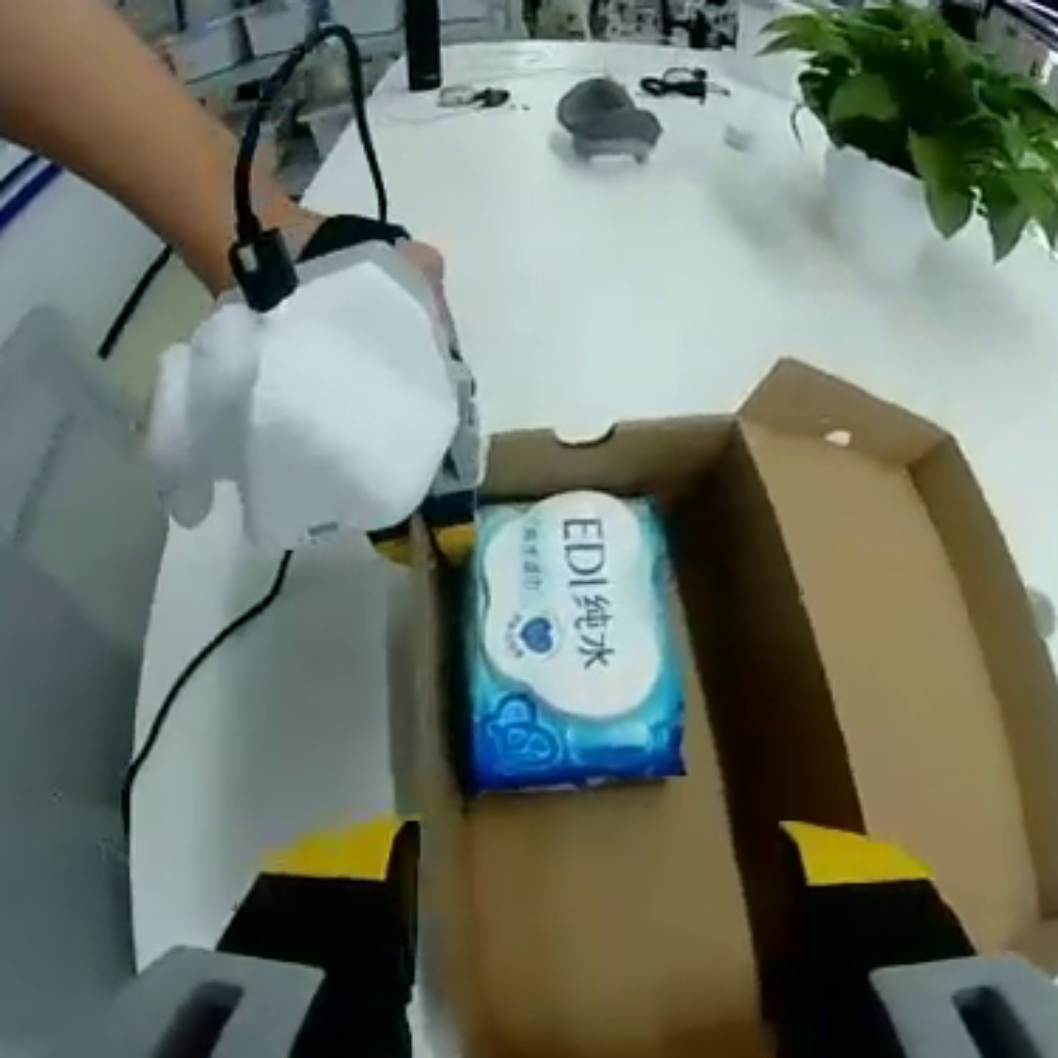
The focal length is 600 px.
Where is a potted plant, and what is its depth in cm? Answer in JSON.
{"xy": [932, 117], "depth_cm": 35.7}
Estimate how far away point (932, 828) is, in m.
0.199
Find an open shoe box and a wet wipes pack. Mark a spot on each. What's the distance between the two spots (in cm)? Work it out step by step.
Open shoe box: at (870, 692), depth ≈ 21.9 cm
Wet wipes pack: at (574, 647), depth ≈ 24.3 cm
Offset in the image plane ≈ 12.2 cm
Depth offset = 24.3 − 21.9 = 2.4 cm
Distance = √(offset in the image plane² + depth offset²) = √(12.2² + 2.4²) = 12.4 cm
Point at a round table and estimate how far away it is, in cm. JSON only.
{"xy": [641, 297], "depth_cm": 46.6}
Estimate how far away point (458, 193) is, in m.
0.558
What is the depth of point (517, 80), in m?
0.836
